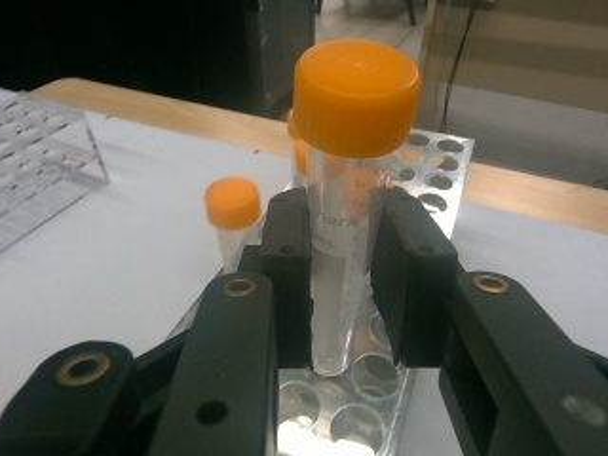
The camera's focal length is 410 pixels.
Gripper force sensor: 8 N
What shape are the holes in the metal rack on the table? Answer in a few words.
They are round.
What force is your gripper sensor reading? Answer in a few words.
8 N
Quick one: how much further out is pixel <487, 52> than the orange-capped tube at <346, 204>? Answer in a sentence.
The camera's distance to pixel <487, 52> is greater than its distance to the orange-capped tube at <346, 204> by 1.21 m.
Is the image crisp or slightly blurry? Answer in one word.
Blurry
Based on this photo, what's the distance between pixel <190, 92> and the orange-capped tube at <346, 204>? Answer in a sentence.
Measured in 3D, the distance from pixel <190, 92> to the orange-capped tube at <346, 204> is 1.57 m.
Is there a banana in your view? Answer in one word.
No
